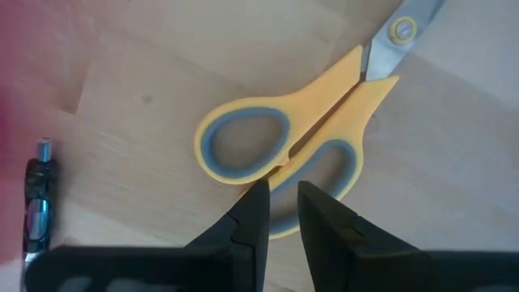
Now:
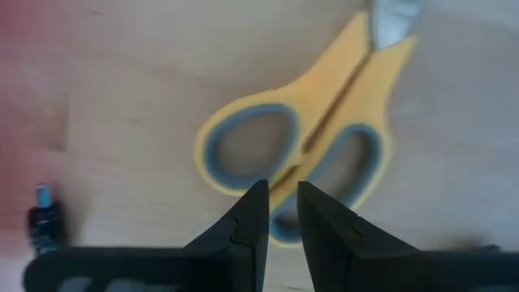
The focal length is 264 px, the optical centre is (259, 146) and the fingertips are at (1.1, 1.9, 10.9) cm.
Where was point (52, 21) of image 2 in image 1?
out of view
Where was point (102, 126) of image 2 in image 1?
[114, 99]
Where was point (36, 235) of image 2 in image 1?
[30, 185]
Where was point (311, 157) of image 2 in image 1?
[294, 161]
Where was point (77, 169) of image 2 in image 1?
[82, 132]
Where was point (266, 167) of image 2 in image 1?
[255, 163]
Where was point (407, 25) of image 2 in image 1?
[395, 65]
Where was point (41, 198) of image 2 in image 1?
[43, 152]
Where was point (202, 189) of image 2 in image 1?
[194, 172]
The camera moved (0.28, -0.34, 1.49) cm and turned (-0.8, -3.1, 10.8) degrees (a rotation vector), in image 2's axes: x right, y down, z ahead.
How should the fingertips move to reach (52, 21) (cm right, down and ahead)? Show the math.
Match in image 1: out of view, so can't triangulate
Estimated depth ≈ 10.4 cm
Right of the camera ≈ -8.3 cm
Down from the camera ≈ -5.0 cm
From the fingertips = (right, down, depth) - fingertips = (-8.3, -5.0, 10.4) - (1.1, 1.9, 10.9) = (-9.4, -6.9, -0.5) cm
Would closing now pinch that exact spot? no
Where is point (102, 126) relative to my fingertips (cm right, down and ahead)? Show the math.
Match in image 1: (114, 99)
Lens distortion: small
With the camera's turn undone = (114, 99) rotated by (0.8, 3.1, -10.8) degrees = (125, 123)
Parallax in x = 125 - 102 = 23 px
Pixels from centre = 125 - 259 = -134 px
Depth = (focal length * move right - pixels from centre * move ahead) / parallax = (264 * 0.28 - (-134) * 1.49) / 23 = (73.92 - (-199.66)) / 23 = 273.58 / 23 = 11.9 cm
Right of the camera = (x - centre x) * depth / focal length = (102 - 259) * 11.9 / 264 = -7.1 cm
Down from the camera = (y - centre y) * depth / focal length = (126 - 146) * 11.9 / 264 = -0.9 cm
From the fingertips = (right, down, depth) - fingertips = (-7.1, -0.9, 11.9) - (1.1, 1.9, 10.9) = (-8.2, -2.8, 1.0) cm
Would closing now pinch that exact spot? no
